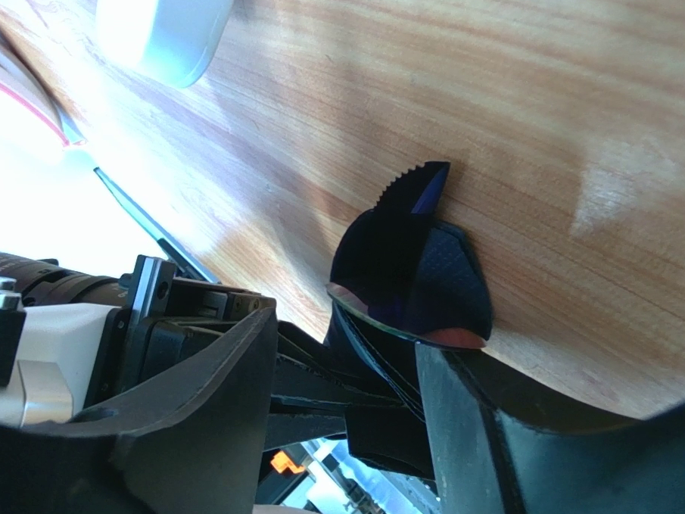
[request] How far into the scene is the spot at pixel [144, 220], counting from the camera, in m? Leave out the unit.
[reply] 0.706
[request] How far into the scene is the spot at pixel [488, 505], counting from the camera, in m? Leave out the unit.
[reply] 0.074
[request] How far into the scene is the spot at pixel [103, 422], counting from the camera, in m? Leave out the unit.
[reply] 0.065
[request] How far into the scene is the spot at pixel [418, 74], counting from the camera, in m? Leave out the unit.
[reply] 0.087
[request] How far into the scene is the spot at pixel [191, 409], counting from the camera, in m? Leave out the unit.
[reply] 0.075
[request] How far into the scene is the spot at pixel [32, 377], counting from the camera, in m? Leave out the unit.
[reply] 0.110
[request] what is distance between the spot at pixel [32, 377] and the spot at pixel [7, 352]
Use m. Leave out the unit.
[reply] 0.012
